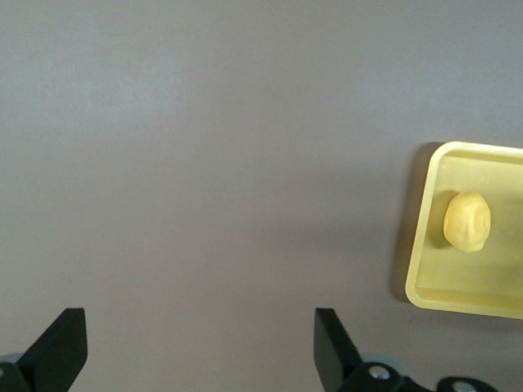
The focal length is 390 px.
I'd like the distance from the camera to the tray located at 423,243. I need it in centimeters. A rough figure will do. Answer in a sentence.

From where the picture was taken, the tray located at 423,243 is about 59 cm away.

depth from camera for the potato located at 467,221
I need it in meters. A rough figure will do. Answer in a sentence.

The camera is separated from the potato located at 467,221 by 0.57 m.

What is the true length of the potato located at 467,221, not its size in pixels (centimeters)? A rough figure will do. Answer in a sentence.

The maximum extent of the potato located at 467,221 is roughly 9 cm.

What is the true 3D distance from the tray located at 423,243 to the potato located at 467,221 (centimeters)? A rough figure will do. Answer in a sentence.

Taking depth into account, the tray located at 423,243 and the potato located at 467,221 are 7 cm apart.

